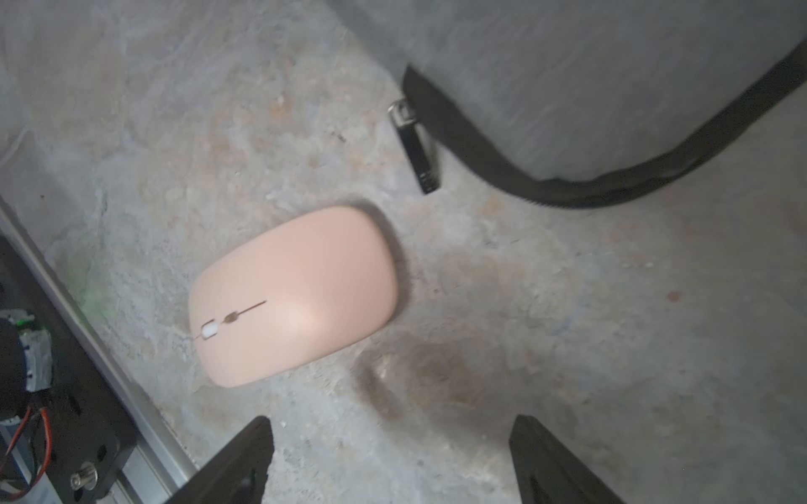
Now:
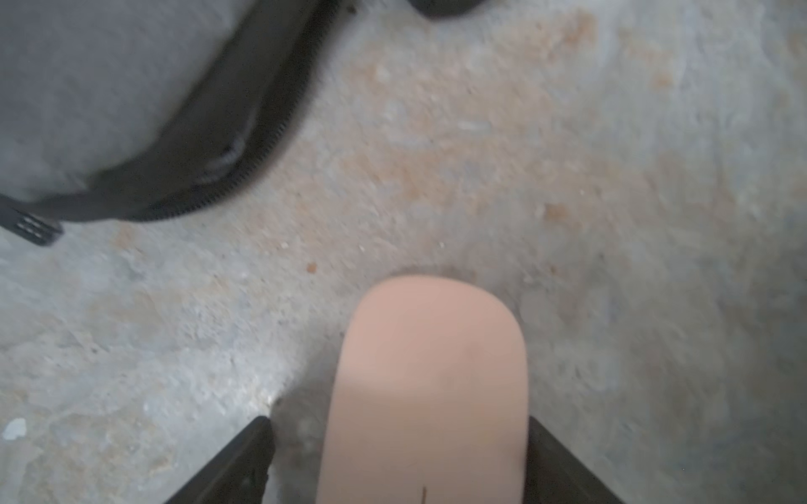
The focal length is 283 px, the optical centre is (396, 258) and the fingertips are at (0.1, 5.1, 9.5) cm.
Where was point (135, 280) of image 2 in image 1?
[487, 246]
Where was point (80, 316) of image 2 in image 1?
[433, 259]
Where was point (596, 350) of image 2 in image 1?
out of view
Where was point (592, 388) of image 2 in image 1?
out of view
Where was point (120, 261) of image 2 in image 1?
[480, 226]
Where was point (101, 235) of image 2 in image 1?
[471, 200]
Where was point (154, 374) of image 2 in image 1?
[479, 329]
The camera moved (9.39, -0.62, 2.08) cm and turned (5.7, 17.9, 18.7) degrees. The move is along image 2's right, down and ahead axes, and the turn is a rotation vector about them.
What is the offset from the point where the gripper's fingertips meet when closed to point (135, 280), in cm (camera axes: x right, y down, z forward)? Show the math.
Same point in image 1: (487, 246)
Lens distortion: small
Corrected for the turn = (487, 246) rotated by (-5.7, -17.9, -18.7) degrees = (393, 261)
Parallax in x = 393 - 135 = 258 px
Pixels from centre = 393 - 396 = -3 px
Depth = (focal length · move right - pixels from centre · move ahead) / parallax = (283 · 9.39 - (-3) · 2.08) / 258 = (2657.37 - (-6.24)) / 258 = 2663.61 / 258 = 10.3 cm
Right of the camera = (x - centre x) · depth / focal length = (135 - 396) · 10.3 / 283 = -9.5 cm
Down from the camera = (y - centre y) · depth / focal length = (280 - 258) · 10.3 / 283 = 0.8 cm
From the fingertips = (right, down, depth) - fingertips = (-9.5, 0.8, 10.3) - (0.1, 5.1, 9.5) = (-9.6, -4.3, 0.8) cm
Between the fingers? no
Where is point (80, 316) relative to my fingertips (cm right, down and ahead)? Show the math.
Same point in image 1: (433, 259)
Lens distortion: small
Corrected for the turn = (433, 259) rotated by (-5.7, -17.9, -18.7) degrees = (348, 290)
Parallax in x = 348 - 80 = 268 px
Pixels from centre = 348 - 396 = -48 px
Depth = (focal length · move right - pixels from centre · move ahead) / parallax = (283 · 9.39 - (-48) · 2.08) / 268 = (2657.37 - (-99.84)) / 268 = 2757.21 / 268 = 10.3 cm
Right of the camera = (x - centre x) · depth / focal length = (80 - 396) · 10.3 / 283 = -11.5 cm
Down from the camera = (y - centre y) · depth / focal length = (316 - 258) · 10.3 / 283 = 2.1 cm
From the fingertips = (right, down, depth) - fingertips = (-11.5, 2.1, 10.3) - (0.1, 5.1, 9.5) = (-11.6, -3.0, 0.8) cm
Between the fingers? no
